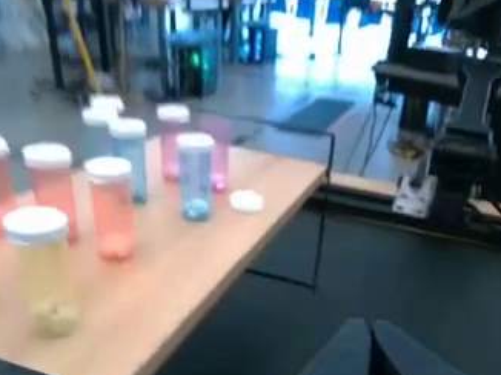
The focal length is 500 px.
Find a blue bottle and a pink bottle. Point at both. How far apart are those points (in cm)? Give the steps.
Blue bottle: pixel (194, 142), depth: about 38.0 cm
Pink bottle: pixel (46, 157), depth: about 30.9 cm
Offset across the image: about 7.9 cm
Depth offset = 38.0 - 30.9 = 7.1 cm
Total distance = sqrt(offset across the image^2 + depth offset^2) = sqrt(7.9^2 + 7.1^2) = 10.6 cm
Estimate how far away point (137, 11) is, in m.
4.518
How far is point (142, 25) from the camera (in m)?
4.623
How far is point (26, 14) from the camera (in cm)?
479.2
